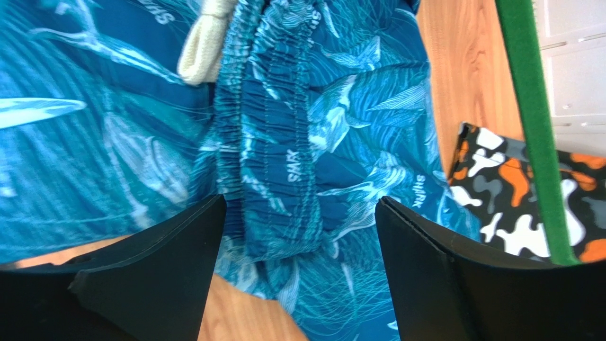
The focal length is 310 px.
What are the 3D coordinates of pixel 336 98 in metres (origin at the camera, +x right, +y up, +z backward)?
(0.022, 0.042, -0.181)

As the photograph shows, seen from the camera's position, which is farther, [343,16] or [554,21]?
[554,21]

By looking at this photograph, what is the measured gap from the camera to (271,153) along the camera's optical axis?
0.478 feet

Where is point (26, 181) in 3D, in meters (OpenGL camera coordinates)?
(-0.091, -0.004, -0.101)

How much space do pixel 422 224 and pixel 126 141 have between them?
0.377ft

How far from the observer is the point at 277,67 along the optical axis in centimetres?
14.9

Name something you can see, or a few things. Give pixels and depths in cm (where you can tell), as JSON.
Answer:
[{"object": "gathered waistband", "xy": [274, 156], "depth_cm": 14.6}, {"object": "hanger bar", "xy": [532, 121]}]

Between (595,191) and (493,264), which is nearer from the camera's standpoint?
(493,264)

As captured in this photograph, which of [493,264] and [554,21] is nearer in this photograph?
[493,264]

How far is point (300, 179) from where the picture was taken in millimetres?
152

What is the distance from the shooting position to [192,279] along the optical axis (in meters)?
0.11

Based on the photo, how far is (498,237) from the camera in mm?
303

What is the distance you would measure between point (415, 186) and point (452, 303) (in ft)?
0.47

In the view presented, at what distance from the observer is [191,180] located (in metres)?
0.14

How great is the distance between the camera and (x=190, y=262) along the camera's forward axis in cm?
10.7

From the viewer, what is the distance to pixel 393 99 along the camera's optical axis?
0.653 ft

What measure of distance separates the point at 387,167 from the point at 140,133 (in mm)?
143

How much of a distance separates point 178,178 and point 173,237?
4.4 centimetres
